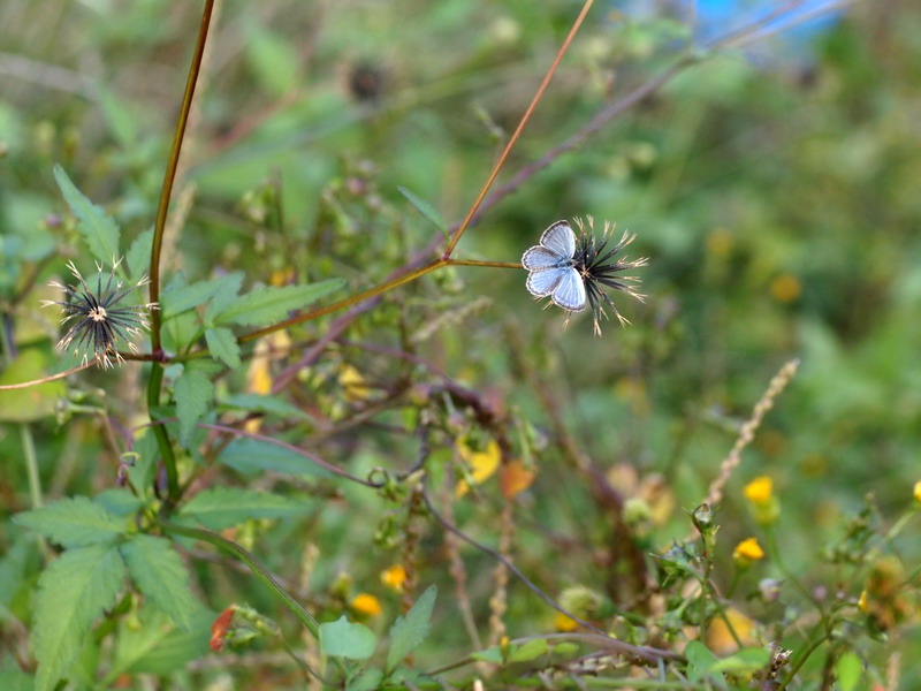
Depth reading at the green leaf located at 274,303, in cm? Number only.
38.3

Depth reading at the small blue butterfly, in cm? Number only.
35.8

Depth reading at the spot at pixel 23,380, in cm? Number only.
46.4

Depth reading at the spiky bur located at 100,316, in cm? Number only.
35.2

Depth reading at the spot at pixel 100,560, in cm? Number only.
37.6

Depth reading at the dried flower head located at 604,268, in cm? Number only.
36.6

